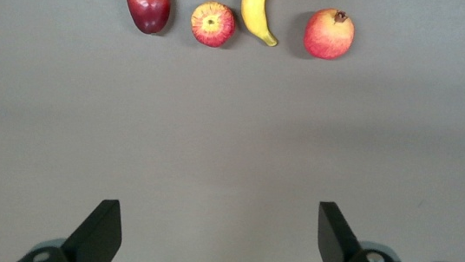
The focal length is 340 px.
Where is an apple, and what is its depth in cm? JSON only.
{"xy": [329, 29], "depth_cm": 50.2}
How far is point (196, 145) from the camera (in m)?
0.619
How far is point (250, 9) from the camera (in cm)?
53.5
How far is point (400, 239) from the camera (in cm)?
63.5
